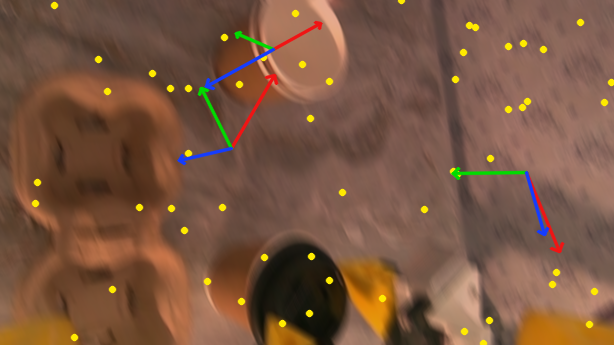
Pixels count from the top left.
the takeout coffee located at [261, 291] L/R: left
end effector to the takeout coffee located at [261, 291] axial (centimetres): 17
